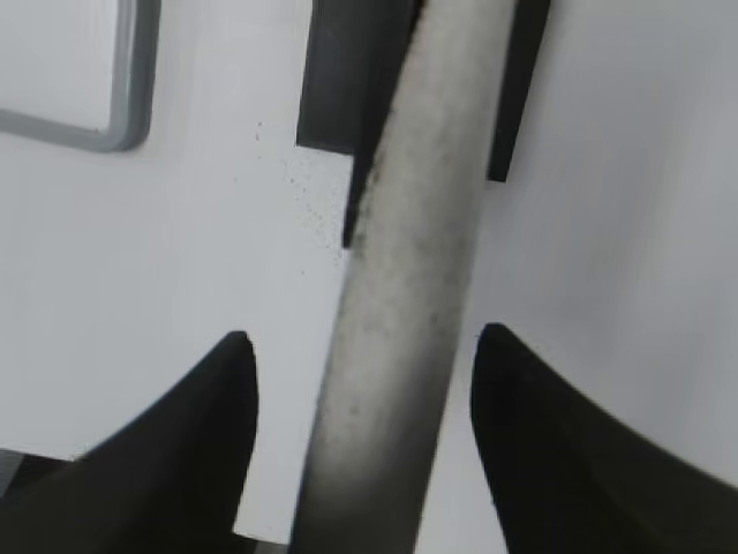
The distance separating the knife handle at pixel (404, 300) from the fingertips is 2.1 in.
